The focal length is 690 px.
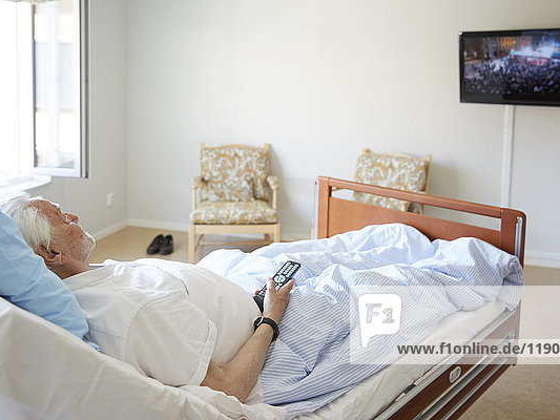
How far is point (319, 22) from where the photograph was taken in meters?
5.17

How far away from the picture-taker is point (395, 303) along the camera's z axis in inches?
88.1

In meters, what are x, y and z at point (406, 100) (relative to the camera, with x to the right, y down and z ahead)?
(0.93, -0.81, 5.06)

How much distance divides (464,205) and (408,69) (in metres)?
2.49

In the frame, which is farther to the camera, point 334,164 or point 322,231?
point 334,164

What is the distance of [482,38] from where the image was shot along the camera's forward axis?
4582 millimetres

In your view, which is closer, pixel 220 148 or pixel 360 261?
pixel 360 261

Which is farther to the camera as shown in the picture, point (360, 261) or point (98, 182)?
point (98, 182)

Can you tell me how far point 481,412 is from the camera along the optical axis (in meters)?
2.82

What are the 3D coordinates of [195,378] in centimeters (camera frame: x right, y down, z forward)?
(-20, 40, 162)

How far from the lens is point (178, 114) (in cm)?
562

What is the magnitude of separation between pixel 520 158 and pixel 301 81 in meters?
1.72

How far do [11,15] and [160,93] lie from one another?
1.48 m

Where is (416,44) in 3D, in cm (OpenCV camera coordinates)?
(99, -120, 498)

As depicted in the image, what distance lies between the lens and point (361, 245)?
9.37ft

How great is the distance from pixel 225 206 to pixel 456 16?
83.6 inches

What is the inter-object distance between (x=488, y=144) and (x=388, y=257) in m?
2.51

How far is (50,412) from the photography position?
1.35m

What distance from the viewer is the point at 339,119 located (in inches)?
206

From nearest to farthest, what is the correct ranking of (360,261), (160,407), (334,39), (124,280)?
(160,407)
(124,280)
(360,261)
(334,39)

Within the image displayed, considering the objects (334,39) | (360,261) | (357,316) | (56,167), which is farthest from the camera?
(334,39)

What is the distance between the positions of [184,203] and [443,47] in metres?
2.39

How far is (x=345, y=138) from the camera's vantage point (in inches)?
207
